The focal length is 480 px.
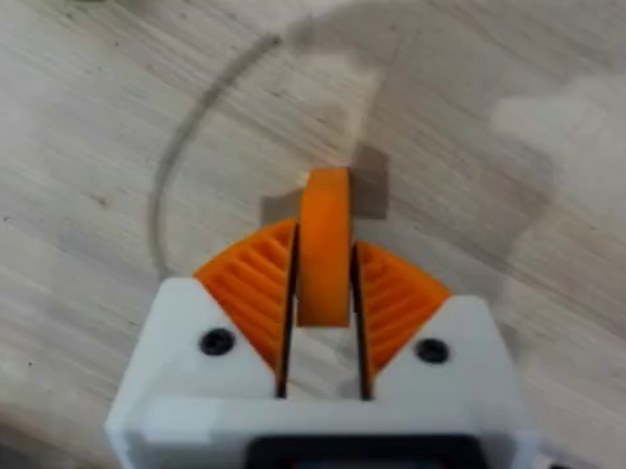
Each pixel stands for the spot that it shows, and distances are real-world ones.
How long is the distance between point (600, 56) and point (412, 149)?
9.2 cm

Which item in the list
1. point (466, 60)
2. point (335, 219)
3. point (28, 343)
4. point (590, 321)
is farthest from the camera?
point (28, 343)

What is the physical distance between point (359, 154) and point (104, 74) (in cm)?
13.1

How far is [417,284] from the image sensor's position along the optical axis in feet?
0.564

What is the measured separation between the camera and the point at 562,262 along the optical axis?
252 mm

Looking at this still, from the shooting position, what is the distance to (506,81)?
0.222 metres

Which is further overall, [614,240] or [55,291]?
[55,291]

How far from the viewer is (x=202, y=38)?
0.224 meters

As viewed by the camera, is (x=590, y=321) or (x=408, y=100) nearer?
(x=408, y=100)

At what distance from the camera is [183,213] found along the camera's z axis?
0.844 feet

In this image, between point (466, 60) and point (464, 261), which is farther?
point (464, 261)

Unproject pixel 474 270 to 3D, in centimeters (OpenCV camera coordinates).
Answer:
(8.7, 1.9, 25.7)

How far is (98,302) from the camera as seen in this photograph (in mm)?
282

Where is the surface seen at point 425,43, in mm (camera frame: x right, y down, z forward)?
(52, -88, 218)

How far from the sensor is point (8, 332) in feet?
0.965

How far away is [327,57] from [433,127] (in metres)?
0.061

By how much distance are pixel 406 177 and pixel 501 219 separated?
0.054m

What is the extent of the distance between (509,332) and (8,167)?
0.289m

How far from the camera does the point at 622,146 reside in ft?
0.750

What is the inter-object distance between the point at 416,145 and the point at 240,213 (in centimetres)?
9.8

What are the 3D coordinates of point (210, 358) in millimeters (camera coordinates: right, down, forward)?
(-30, 36, 140)

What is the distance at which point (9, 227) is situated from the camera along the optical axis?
268 millimetres

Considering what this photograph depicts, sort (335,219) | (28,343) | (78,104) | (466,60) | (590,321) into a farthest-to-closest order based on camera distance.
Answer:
1. (28,343)
2. (590,321)
3. (78,104)
4. (466,60)
5. (335,219)
